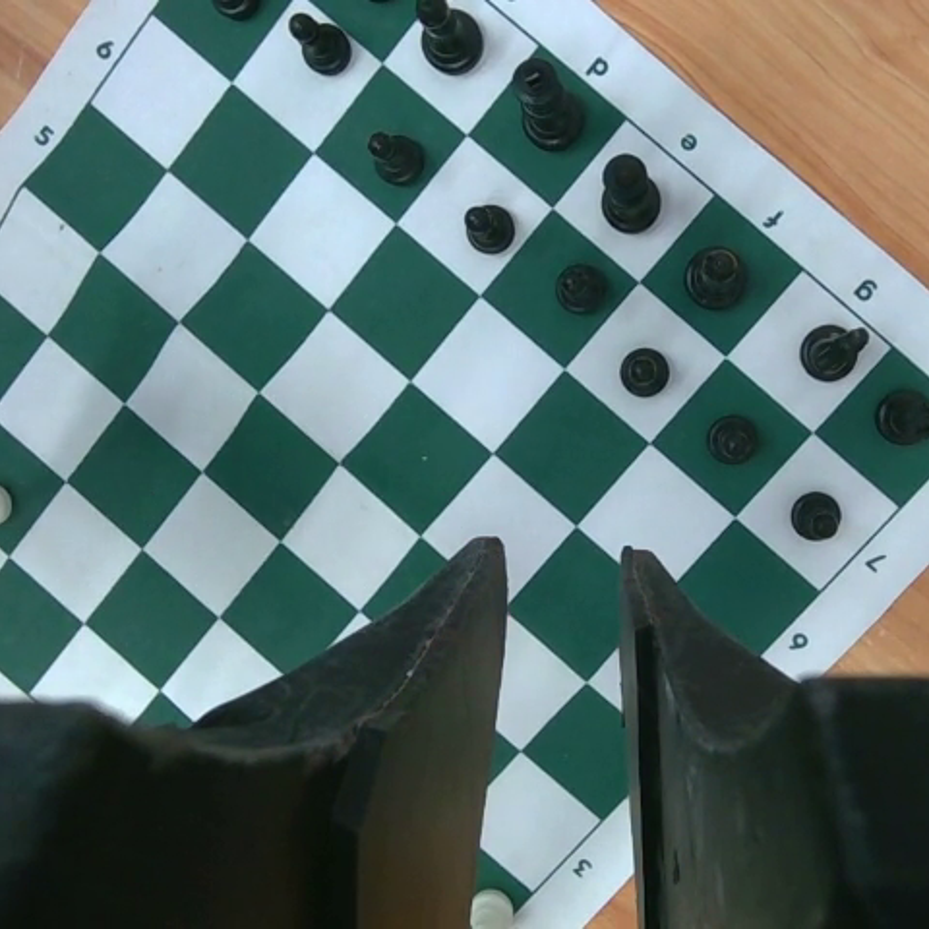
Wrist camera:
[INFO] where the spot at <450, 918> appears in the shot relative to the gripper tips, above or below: below
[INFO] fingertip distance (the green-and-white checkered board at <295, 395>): 17.0 centimeters
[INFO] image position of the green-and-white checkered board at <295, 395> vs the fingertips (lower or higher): higher
